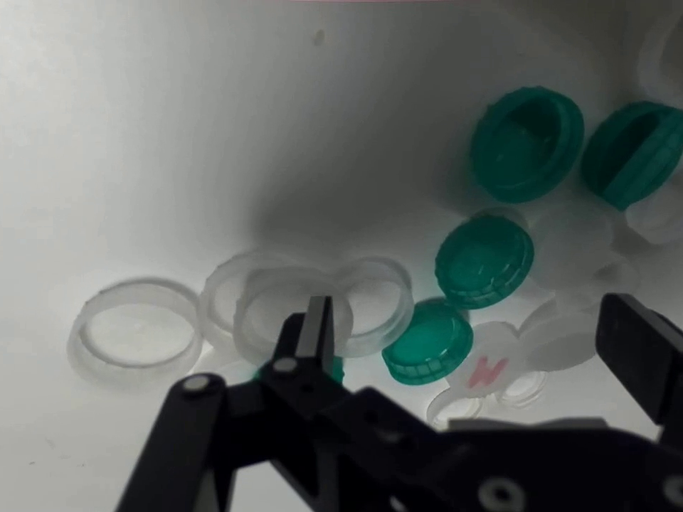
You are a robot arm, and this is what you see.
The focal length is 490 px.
Query: Range to point [40, 449] in inches?
Result: 7.5
Query: Range to point [69, 380] in inches?
Result: 7.0
Query: Range to point [62, 132] in inches?
Result: 5.3
Query: Range to point [250, 353] in inches?
Result: 7.5
